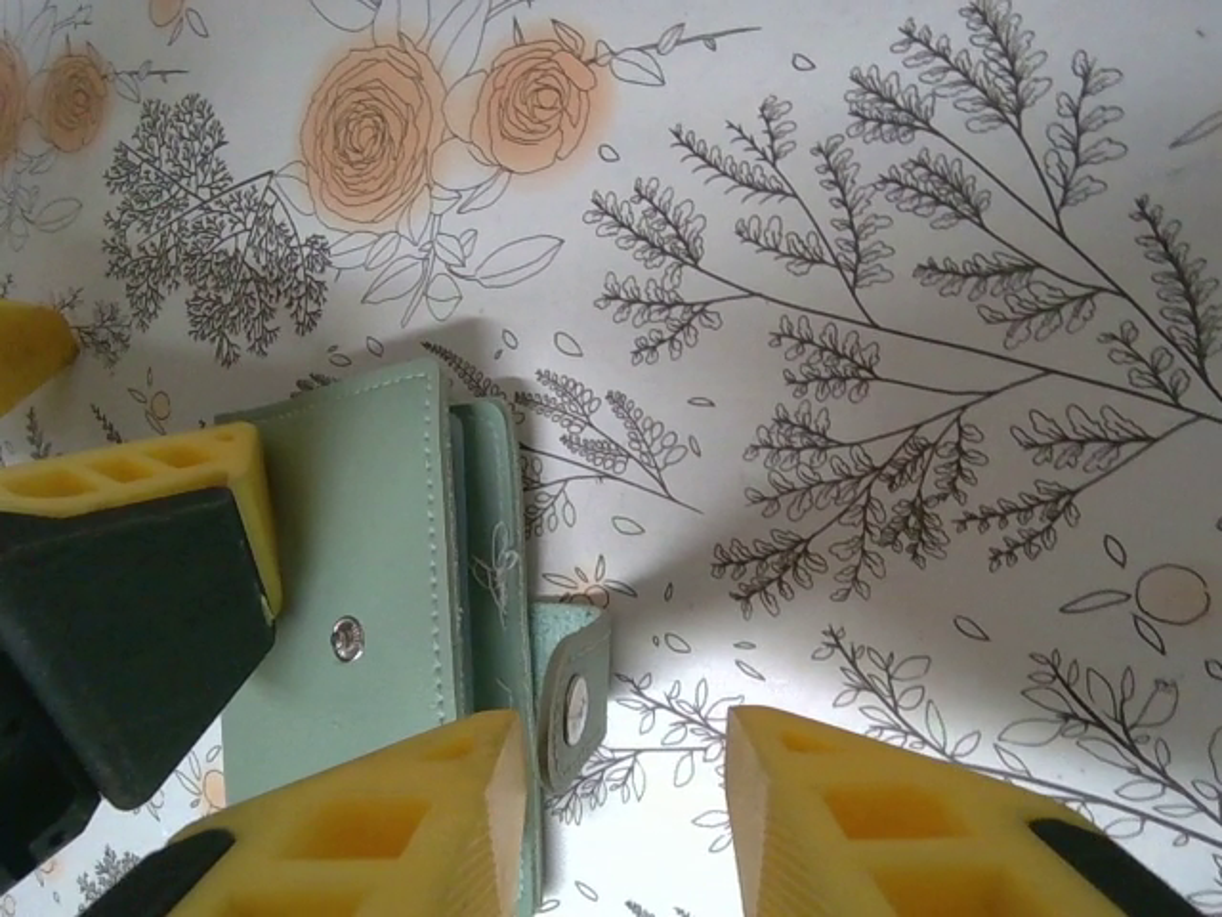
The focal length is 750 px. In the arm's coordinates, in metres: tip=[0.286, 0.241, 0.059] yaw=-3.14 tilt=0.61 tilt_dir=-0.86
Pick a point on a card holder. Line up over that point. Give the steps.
Card holder: pixel (396, 482)
Where the gripper would land: (726, 655)
Error right in the picture ≈ -0.059 m
Error up in the picture ≈ 0.032 m
Picture right, in the arm's axes = (cos(yaw), sin(yaw)) = (cos(-3.14), sin(-3.14)) = (-1.000, -0.002)
Picture up, in the arm's axes = (-sin(yaw), cos(yaw)) = (0.002, -1.000)
Move = error right · picture right + error up · picture up = -0.059 · (-1.000, -0.002) + 0.032 · (0.002, -1.000) = (0.059, -0.032) m
Target = tip + move = (0.286, 0.241) + (0.059, -0.032) = (0.345, 0.209) m
Distance to move = √(0.059² + (-0.032)²) = 0.067 m
Lined up before moving (within 0.02 m)? 0.067 ≥ 0.02, so no
